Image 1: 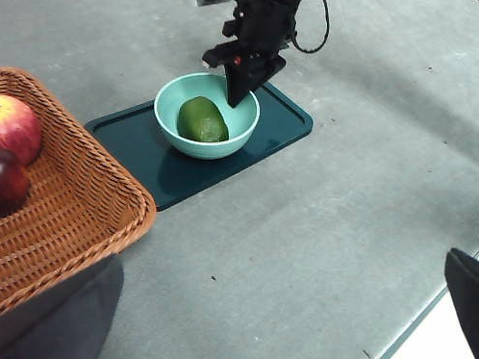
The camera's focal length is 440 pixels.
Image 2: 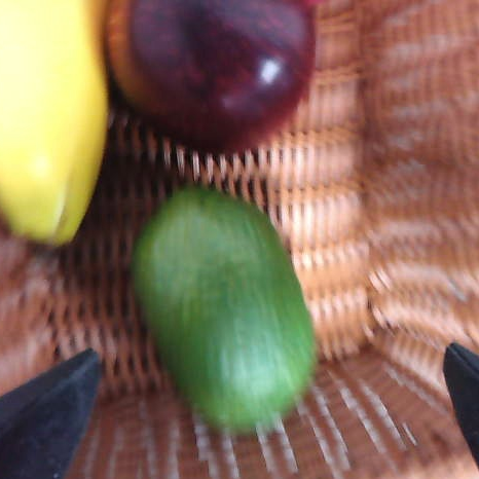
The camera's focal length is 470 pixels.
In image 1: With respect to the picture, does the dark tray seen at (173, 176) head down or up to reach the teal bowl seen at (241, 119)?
up
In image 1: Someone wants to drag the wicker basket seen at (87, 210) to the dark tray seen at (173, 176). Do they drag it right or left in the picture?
right
